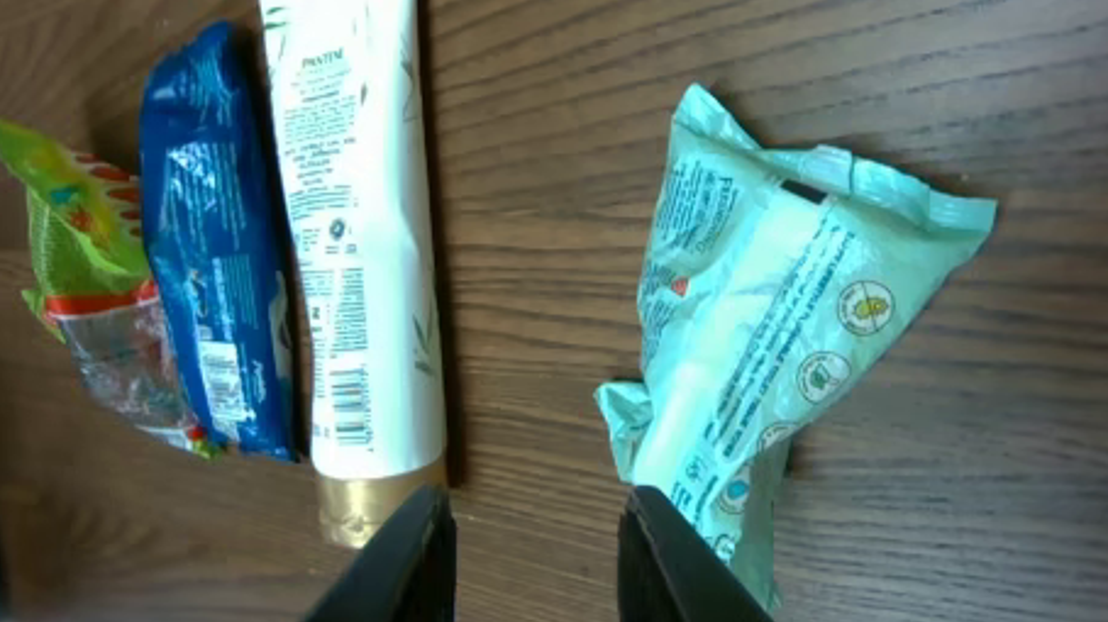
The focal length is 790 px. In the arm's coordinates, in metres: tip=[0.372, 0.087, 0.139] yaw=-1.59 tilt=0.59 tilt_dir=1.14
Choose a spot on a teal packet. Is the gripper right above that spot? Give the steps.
Teal packet: at (809, 242)
Going straight down, the gripper lands at: (774, 311)
Offset right in the image: about 0.006 m
Offset up in the image: about 0.016 m
Image right, in the arm's axes = (cos(yaw), sin(yaw)) = (cos(-1.59), sin(-1.59)) = (-0.019, -1.000)
Image up, in the arm's axes = (-sin(yaw), cos(yaw)) = (1.000, -0.019)
Move = offset right * image right + offset up * image up = 0.006 * (-0.019, -1.000) + 0.016 * (1.000, -0.019) = (0.016, -0.006) m
New position = tip + move = (0.372, 0.087) + (0.016, -0.006) = (0.388, 0.081) m
Distance to move = sqrt(0.016^2 + (-0.006)^2) = 0.017 m
Lined up (within 0.02 m)? 0.017 < 0.02, so yes
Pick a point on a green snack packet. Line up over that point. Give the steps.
Green snack packet: at (91, 298)
Going straight down, the gripper lands at: (774, 311)
Offset right in the image: about -0.283 m
Offset up in the image: about -0.040 m
Image right, in the arm's axes = (cos(yaw), sin(yaw)) = (cos(-1.59), sin(-1.59)) = (-0.019, -1.000)
Image up, in the arm's axes = (-sin(yaw), cos(yaw)) = (1.000, -0.019)
Move = offset right * image right + offset up * image up = -0.283 * (-0.019, -1.000) + (-0.040) * (1.000, -0.019) = (-0.035, 0.284) m
New position = tip + move = (0.372, 0.087) + (-0.035, 0.284) = (0.337, 0.371) m
Distance to move = sqrt((-0.035)^2 + 0.284^2) = 0.286 m
Already lined up (within 0.02 m)? 0.286 >= 0.02, so no
